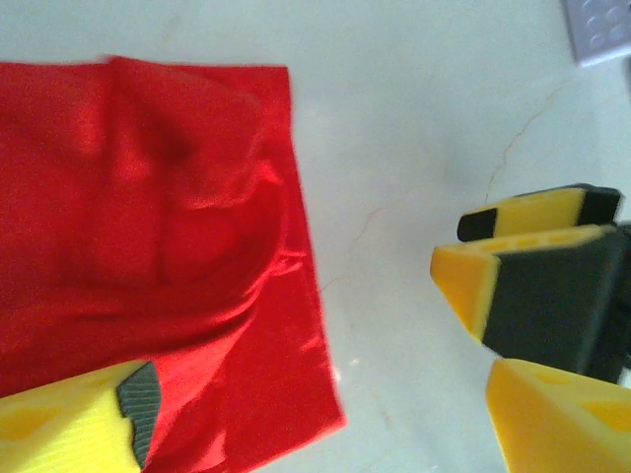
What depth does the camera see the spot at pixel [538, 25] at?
32.9 cm

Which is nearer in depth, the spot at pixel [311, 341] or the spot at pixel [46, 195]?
the spot at pixel [46, 195]

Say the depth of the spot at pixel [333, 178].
25.3 cm

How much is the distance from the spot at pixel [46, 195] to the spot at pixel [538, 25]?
38.5 cm

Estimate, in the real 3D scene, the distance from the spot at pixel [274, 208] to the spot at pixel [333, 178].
5.1 cm

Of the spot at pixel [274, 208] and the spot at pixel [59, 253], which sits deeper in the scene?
the spot at pixel [274, 208]

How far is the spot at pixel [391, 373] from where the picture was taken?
27.8 cm

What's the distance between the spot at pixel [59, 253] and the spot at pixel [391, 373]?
22.0 cm

